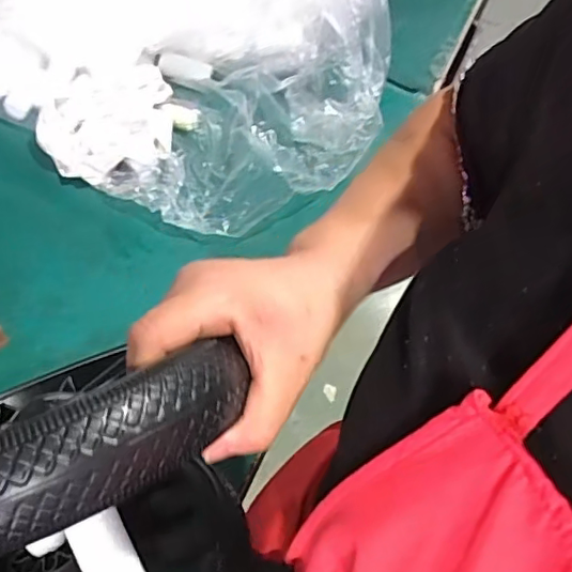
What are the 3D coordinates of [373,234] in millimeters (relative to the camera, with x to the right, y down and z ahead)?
(45, -26, 351)

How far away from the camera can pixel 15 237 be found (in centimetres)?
65.3

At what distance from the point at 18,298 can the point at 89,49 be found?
0.334m

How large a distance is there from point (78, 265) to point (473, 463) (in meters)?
0.523

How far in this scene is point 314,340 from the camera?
30.8cm

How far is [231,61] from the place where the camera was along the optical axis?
81.0cm

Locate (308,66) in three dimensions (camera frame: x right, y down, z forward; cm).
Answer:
(2.1, -27.4, 81.6)

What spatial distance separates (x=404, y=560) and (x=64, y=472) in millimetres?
126

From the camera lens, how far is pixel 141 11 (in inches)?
30.09

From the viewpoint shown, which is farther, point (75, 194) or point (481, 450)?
point (75, 194)

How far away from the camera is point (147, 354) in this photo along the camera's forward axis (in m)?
0.272

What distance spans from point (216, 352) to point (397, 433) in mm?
92

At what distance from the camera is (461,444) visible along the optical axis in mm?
208

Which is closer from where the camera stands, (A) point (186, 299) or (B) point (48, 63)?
(A) point (186, 299)

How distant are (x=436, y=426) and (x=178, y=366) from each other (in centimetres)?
10.8

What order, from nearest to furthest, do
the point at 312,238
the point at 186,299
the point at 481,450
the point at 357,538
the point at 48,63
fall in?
the point at 481,450 < the point at 357,538 < the point at 186,299 < the point at 312,238 < the point at 48,63

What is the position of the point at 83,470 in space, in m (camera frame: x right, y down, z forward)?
(-0.077, 0.070, 0.217)

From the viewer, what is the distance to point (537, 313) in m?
0.212

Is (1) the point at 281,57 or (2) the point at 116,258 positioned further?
(1) the point at 281,57

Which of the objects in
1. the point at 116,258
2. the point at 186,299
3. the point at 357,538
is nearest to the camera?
the point at 357,538

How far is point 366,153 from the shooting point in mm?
790

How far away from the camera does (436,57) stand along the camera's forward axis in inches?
37.18
